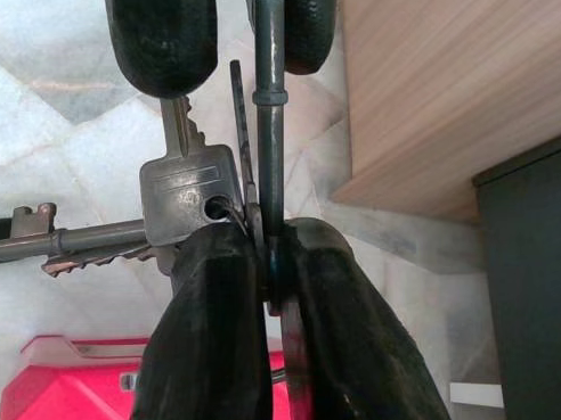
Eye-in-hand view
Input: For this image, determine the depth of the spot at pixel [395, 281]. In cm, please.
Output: It's about 93 cm away.
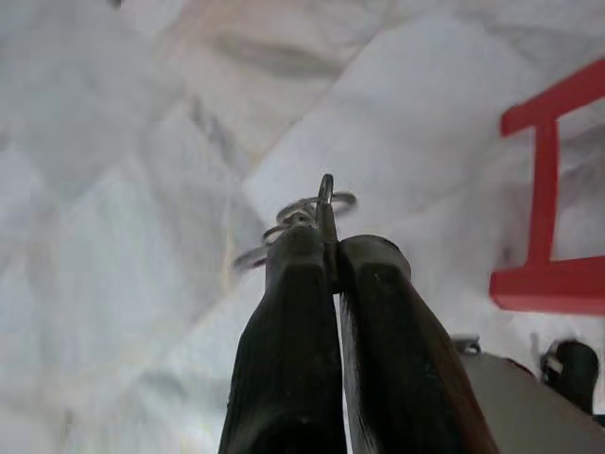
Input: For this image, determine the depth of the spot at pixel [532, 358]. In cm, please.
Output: It's about 60 cm away.
